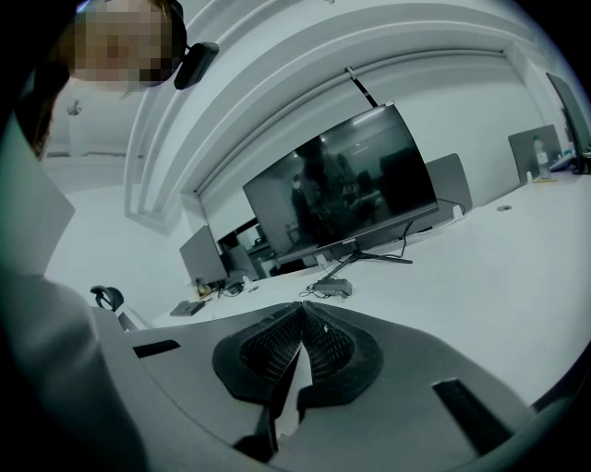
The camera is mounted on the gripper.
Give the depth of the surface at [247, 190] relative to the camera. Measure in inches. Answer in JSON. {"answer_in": 20.6}
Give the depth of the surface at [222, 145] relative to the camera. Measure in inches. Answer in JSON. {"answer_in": 33.8}
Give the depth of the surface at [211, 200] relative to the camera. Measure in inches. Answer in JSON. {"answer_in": 48.1}
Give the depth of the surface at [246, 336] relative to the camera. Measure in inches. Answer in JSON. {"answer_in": 2.4}
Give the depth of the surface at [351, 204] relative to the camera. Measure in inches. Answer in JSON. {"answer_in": 15.9}
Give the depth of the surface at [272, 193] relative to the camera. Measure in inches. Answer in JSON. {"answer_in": 19.1}
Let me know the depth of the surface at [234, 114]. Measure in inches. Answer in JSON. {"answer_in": 27.2}
